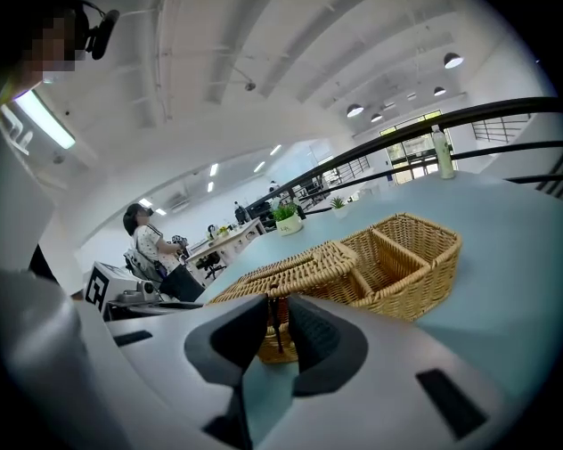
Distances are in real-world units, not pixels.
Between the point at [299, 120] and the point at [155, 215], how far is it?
6.21 m
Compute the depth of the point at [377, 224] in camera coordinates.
0.20 m
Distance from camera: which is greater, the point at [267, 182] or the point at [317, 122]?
the point at [267, 182]
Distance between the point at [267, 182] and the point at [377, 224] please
5.95 m
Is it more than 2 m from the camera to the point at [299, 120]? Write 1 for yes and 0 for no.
1
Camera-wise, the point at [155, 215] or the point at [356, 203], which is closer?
the point at [356, 203]
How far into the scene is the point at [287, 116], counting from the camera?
3.37 m
